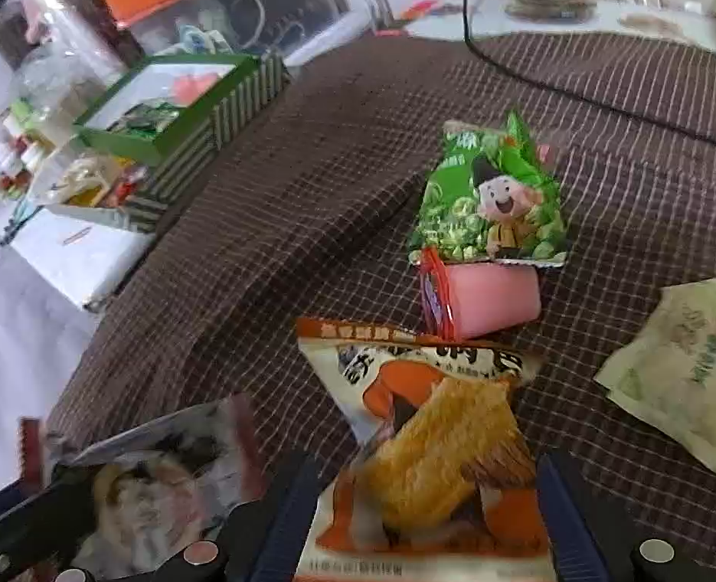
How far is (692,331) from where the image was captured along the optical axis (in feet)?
0.451

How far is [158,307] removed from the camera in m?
0.288

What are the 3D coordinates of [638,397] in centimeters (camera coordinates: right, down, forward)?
(9.4, 3.5, 13.6)

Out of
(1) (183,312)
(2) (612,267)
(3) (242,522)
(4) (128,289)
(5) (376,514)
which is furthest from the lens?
(4) (128,289)

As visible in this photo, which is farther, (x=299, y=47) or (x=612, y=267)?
(x=299, y=47)

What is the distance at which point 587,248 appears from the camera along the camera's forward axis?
191 mm

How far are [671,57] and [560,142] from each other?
14.3cm

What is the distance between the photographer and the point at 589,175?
21.2cm

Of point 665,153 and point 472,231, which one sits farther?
point 665,153

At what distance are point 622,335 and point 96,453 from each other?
0.644 ft

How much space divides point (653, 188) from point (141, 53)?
0.705m

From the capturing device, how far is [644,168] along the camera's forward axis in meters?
0.203

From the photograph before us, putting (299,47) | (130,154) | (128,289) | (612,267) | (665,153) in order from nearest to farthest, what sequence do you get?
(612,267) < (665,153) < (128,289) < (130,154) < (299,47)

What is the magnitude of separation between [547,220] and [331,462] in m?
0.125

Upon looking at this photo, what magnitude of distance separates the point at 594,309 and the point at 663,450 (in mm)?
65

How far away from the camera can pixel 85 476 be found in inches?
4.95

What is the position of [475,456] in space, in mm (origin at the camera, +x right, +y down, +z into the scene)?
(32, 47, 124)

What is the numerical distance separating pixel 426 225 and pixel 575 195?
80 mm

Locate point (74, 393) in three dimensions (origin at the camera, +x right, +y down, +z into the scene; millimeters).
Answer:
(-198, 64, 278)

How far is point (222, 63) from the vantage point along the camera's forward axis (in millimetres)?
473

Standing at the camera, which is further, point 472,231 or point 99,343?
point 99,343

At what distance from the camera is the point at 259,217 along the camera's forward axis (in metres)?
0.301

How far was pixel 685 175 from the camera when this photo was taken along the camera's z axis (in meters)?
0.192
